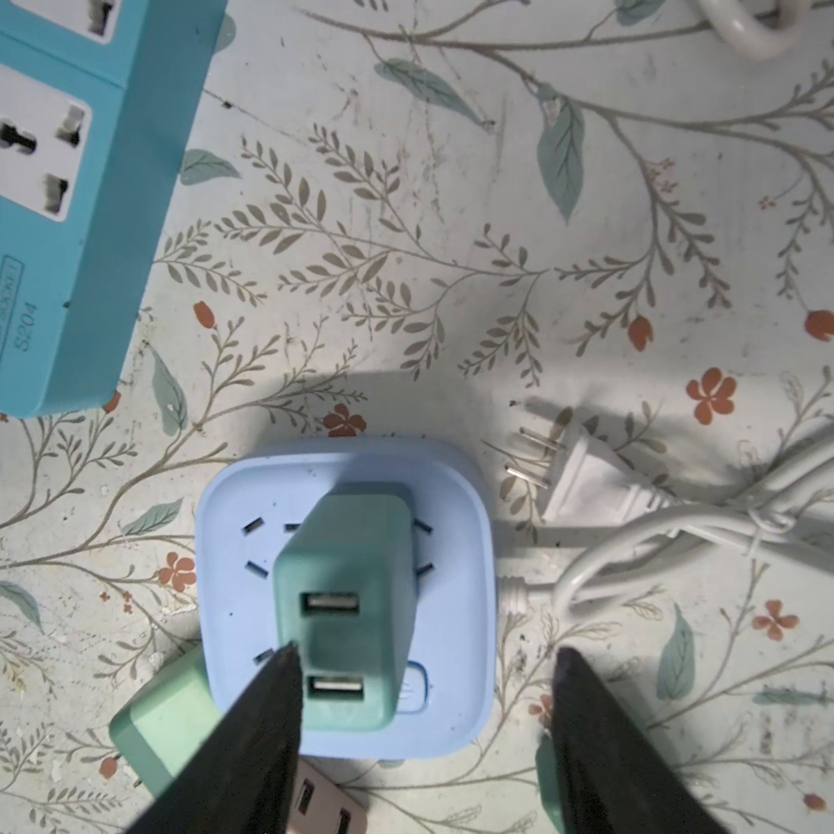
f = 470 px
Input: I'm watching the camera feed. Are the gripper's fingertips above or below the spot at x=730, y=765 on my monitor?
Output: above
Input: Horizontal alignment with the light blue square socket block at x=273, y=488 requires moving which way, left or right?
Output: left
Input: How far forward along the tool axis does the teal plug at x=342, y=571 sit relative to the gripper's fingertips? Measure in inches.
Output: 0.5
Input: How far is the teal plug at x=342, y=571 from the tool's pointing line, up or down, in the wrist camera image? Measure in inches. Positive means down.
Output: -0.6
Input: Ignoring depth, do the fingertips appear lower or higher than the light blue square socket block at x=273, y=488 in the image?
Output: lower
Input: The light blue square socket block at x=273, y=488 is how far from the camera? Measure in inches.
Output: 5.8
